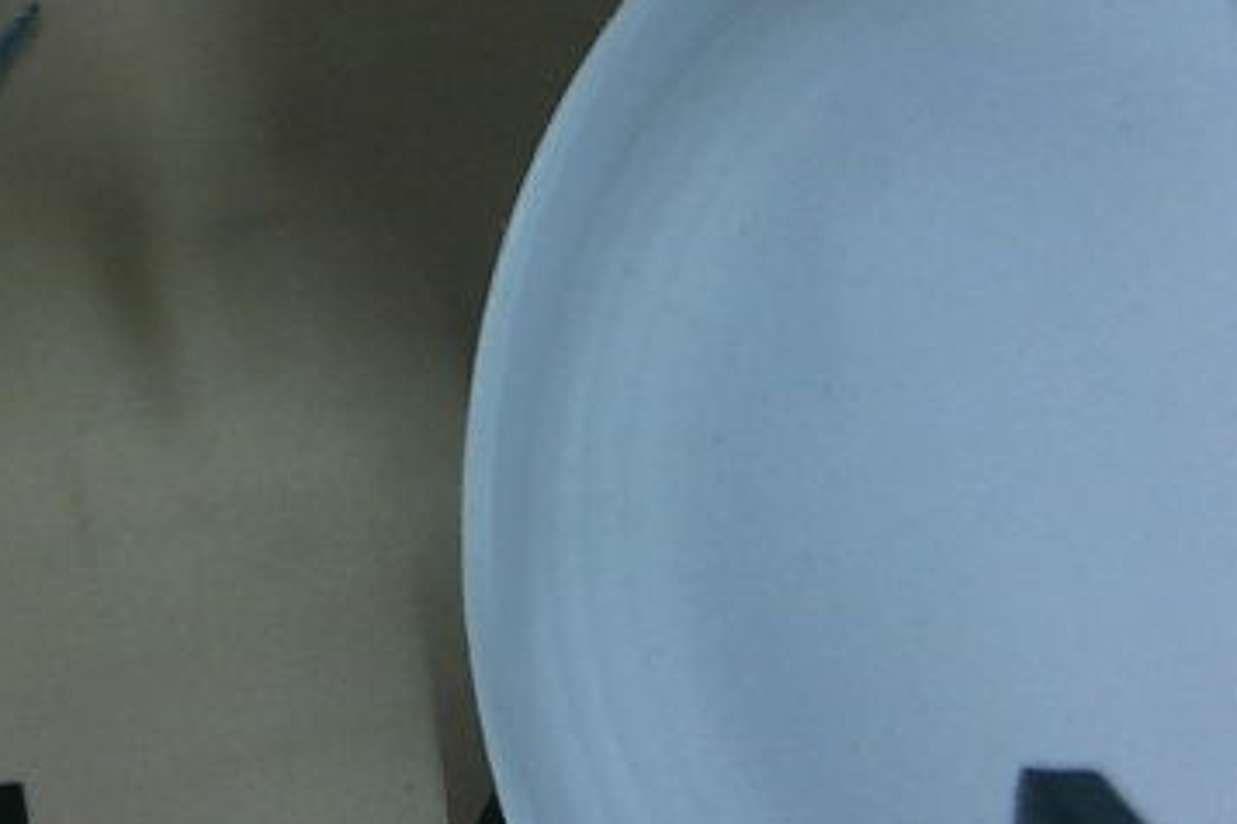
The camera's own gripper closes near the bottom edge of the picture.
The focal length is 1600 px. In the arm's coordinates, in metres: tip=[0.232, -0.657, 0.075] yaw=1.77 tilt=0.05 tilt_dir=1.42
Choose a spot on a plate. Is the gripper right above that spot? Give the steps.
Plate: pixel (1003, 444)
Going straight down, the gripper lands at: (446, 573)
Gap right in the picture ≈ 0.074 m
Gap up in the picture ≈ 0.022 m
Picture right, in the arm's axes = (cos(yaw), sin(yaw)) = (cos(1.77), sin(1.77)) = (-0.198, 0.980)
Picture up, in the arm's axes = (-sin(yaw), cos(yaw)) = (-0.980, -0.198)
Move = gap right × picture right + gap up × picture up = 0.074 × (-0.198, 0.980) + 0.022 × (-0.980, -0.198) = (-0.036, 0.068) m
Target = tip + move = (0.232, -0.657) + (-0.036, 0.068) = (0.196, -0.589) m
Length of the move = √((-0.036)² + 0.068²) = 0.077 m
Lined up (within 0.02 m)? 0.077 ≥ 0.02, so no
